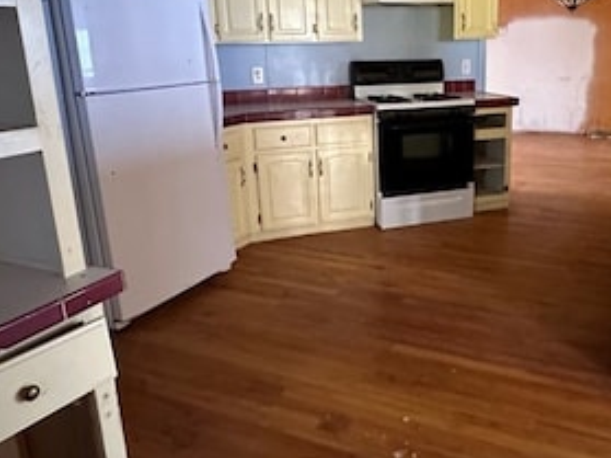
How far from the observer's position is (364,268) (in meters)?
3.43

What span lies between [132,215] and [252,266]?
3.19 feet

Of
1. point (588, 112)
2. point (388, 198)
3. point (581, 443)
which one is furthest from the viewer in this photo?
point (588, 112)

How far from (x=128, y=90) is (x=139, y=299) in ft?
3.27

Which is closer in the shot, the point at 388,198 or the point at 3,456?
the point at 3,456

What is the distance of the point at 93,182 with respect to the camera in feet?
8.78

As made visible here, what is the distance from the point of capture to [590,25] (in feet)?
22.5

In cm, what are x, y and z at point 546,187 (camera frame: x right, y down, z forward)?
(223, -39, 480)

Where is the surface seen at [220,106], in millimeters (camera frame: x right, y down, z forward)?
(-427, -677, 3097)

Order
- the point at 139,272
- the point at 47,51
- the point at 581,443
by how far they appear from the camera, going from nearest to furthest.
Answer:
the point at 47,51, the point at 581,443, the point at 139,272

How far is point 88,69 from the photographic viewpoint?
2.53 meters

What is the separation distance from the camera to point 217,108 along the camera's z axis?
122 inches

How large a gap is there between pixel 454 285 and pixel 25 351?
2.28 metres

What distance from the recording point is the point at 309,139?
3.83m

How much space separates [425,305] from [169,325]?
1.29 meters

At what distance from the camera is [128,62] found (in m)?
2.65

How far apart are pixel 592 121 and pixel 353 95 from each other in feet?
15.6

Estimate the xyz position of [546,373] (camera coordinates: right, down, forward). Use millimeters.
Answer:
(1025, 602, 2261)

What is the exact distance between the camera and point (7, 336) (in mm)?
1286

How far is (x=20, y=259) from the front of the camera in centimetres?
157

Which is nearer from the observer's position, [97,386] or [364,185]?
[97,386]

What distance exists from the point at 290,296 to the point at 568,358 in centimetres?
148

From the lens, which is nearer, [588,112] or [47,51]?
[47,51]
